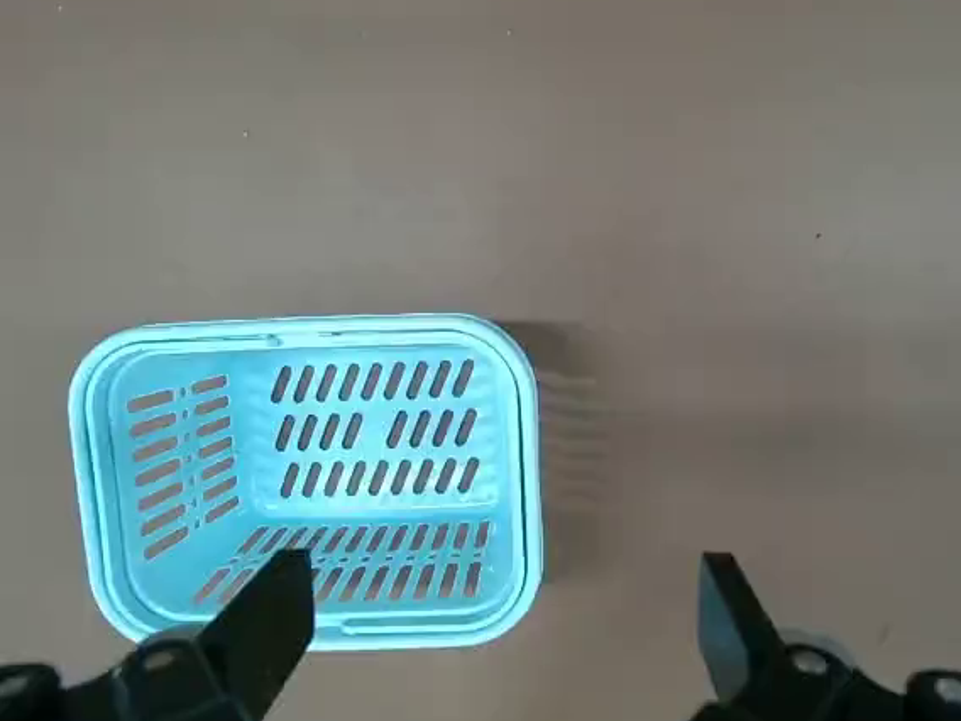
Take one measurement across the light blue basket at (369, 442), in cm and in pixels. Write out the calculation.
Actual size ≈ 32.1 cm
Opposite edges: (79, 491), (537, 477)
Size in the image = sqrt((537 - 79)^2 + (491 - 477)^2) = 458 px
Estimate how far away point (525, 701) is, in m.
0.66
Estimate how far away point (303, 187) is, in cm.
60.6
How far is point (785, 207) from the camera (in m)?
0.60
